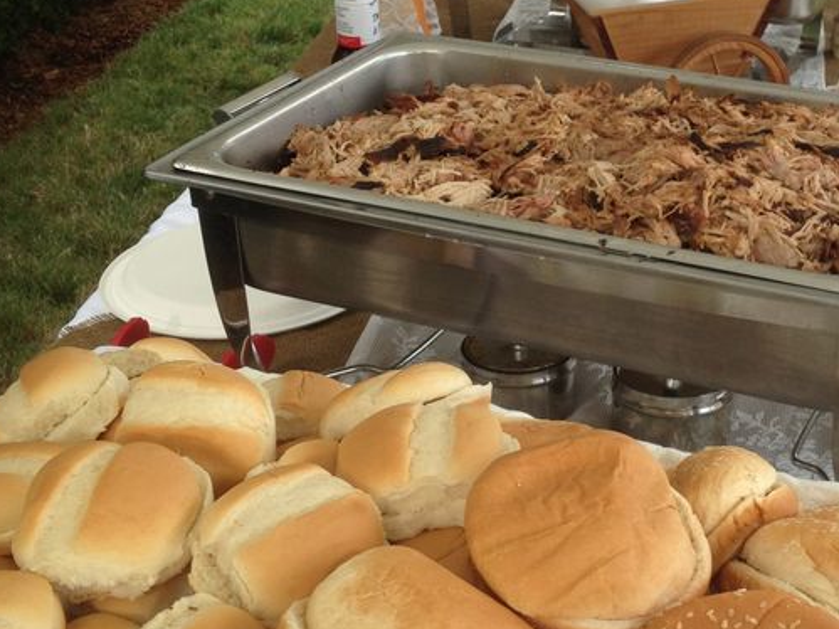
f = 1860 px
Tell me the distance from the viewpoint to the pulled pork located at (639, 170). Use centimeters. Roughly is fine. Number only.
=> 123
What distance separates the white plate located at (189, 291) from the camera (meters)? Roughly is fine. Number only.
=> 1.33
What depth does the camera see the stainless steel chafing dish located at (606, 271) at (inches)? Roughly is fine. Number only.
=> 44
